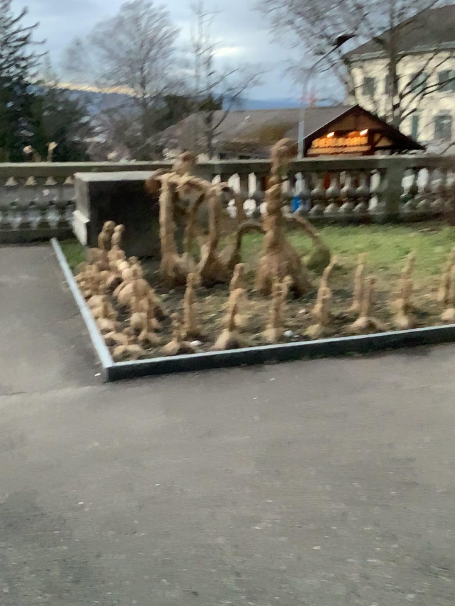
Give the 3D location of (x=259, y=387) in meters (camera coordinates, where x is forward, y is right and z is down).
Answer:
(3.74, 0.19, 0.49)

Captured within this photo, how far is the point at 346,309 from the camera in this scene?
484 centimetres

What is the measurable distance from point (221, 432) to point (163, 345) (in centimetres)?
120

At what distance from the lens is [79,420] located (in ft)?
10.8

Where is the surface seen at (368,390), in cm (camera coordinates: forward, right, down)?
(369, 80, 50)

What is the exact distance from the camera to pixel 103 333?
4.45 meters

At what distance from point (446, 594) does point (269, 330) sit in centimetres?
261

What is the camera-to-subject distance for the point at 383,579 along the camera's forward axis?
2141 mm

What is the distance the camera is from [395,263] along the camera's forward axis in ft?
16.3

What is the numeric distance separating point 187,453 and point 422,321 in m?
2.52

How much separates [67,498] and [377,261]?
128 inches

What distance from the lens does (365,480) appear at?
2748mm

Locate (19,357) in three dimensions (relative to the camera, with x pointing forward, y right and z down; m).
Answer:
(4.19, -1.38, 0.36)

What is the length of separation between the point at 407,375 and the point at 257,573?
2.05 meters

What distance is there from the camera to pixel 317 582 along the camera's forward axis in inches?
83.7

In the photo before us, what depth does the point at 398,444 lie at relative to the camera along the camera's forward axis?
3.06 m

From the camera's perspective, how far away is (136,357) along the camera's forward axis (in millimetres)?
4046

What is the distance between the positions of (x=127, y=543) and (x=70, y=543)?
21 centimetres
